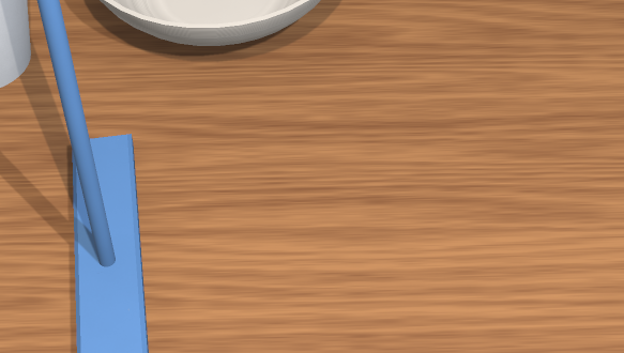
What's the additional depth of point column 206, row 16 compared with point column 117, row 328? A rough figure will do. 0.15 m
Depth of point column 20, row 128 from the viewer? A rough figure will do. 0.58 m
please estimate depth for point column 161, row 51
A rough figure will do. 0.62 m
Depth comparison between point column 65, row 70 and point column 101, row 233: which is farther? point column 101, row 233
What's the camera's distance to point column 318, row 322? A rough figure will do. 0.50 m
